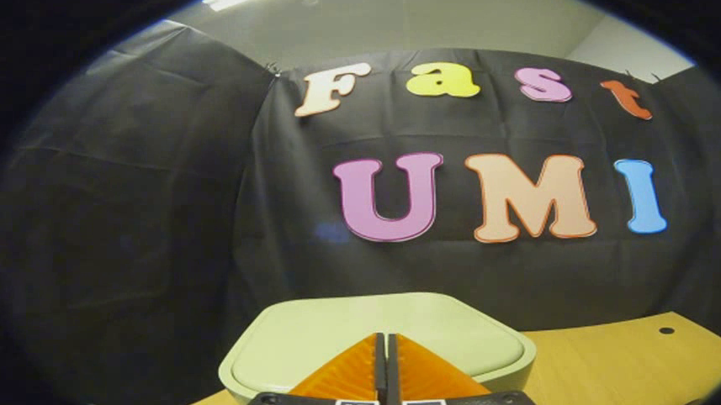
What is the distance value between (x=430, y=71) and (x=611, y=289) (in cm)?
101.9

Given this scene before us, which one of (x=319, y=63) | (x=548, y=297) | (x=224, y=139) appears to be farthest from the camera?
(x=319, y=63)

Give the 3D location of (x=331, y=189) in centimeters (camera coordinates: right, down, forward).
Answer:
(-9.2, -4.8, 82.6)

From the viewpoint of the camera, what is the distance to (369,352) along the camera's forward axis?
10.9cm

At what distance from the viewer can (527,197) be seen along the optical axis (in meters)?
0.61

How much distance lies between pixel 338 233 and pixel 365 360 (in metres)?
0.72

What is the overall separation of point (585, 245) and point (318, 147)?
88.8 cm

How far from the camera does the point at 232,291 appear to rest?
0.78 metres

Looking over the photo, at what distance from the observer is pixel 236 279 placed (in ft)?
2.66

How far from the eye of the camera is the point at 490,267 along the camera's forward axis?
637mm

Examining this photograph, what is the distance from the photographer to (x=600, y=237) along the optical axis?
50.6cm

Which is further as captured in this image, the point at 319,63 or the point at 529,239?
the point at 319,63

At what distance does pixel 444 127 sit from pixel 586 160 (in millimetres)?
454

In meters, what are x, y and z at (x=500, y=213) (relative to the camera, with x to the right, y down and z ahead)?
(0.365, 0.022, 0.629)

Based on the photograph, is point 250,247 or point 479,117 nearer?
point 479,117

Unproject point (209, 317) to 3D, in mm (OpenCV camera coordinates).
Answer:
(-499, 384, 671)

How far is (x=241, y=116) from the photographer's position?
0.91 meters

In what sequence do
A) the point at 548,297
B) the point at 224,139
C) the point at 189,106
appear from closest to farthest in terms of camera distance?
the point at 548,297
the point at 189,106
the point at 224,139

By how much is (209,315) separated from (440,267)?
0.74m

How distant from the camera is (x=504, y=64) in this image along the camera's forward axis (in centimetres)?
76.1

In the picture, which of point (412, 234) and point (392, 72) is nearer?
point (412, 234)

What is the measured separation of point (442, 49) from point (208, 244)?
115.7 cm

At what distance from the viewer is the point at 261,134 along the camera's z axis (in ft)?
3.17
